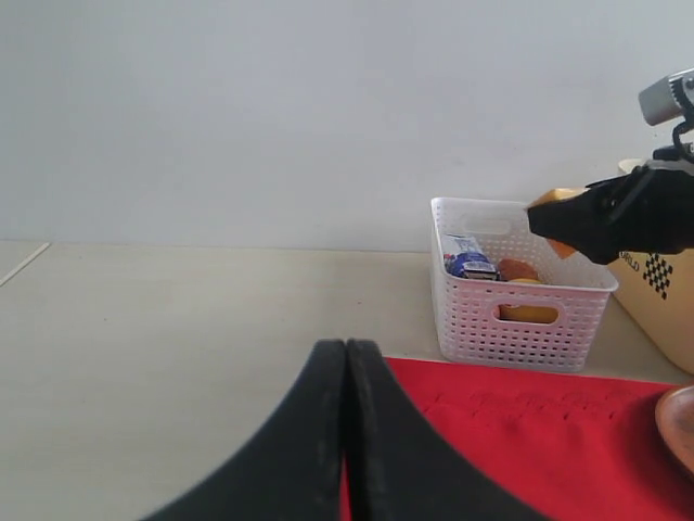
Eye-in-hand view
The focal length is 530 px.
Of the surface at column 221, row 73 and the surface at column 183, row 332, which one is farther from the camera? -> surface at column 221, row 73
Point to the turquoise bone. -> not in frame
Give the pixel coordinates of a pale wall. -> column 271, row 107
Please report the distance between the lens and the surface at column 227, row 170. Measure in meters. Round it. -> 0.66
